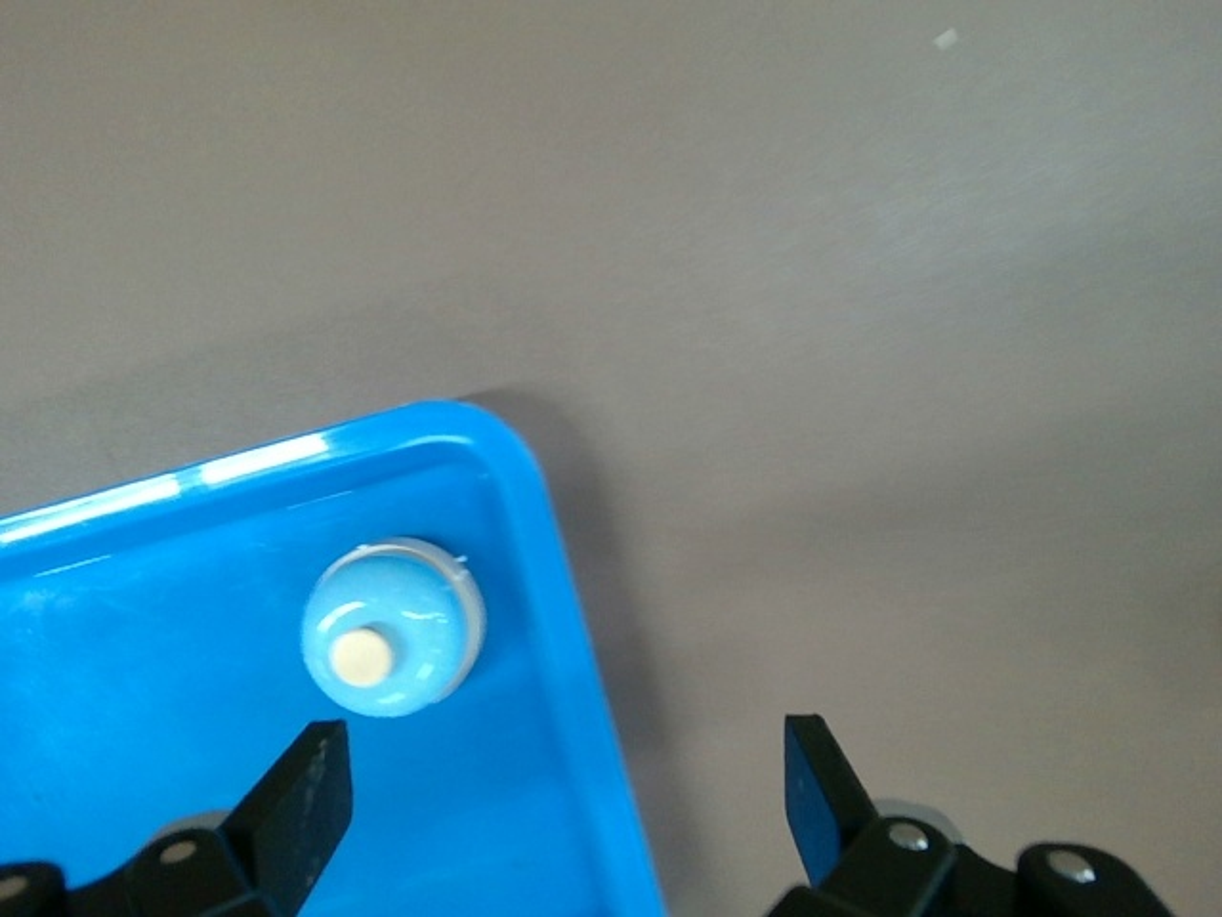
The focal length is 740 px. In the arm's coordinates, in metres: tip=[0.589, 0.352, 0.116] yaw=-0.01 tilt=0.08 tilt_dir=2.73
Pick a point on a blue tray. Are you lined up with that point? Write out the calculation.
Blue tray: at (155, 679)
Going straight down, the gripper lands at: (606, 590)
Gap right in the image ≈ -0.180 m
Gap up in the image ≈ -0.035 m
Image right, in the arm's axes = (cos(yaw), sin(yaw)) = (cos(-0.01), sin(-0.01)) = (1.000, -0.010)
Image up, in the arm's axes = (-sin(yaw), cos(yaw)) = (0.010, 1.000)
Move = gap right × image right + gap up × image up = -0.180 × (1.000, -0.010) + (-0.035) × (0.010, 1.000) = (-0.180, -0.033) m
New position = tip + move = (0.589, 0.352) + (-0.180, -0.033) = (0.409, 0.319) m
Distance to move = √((-0.180)² + (-0.033)²) = 0.183 m
Lined up (within 0.02 m)? 0.183 ≥ 0.02, so no
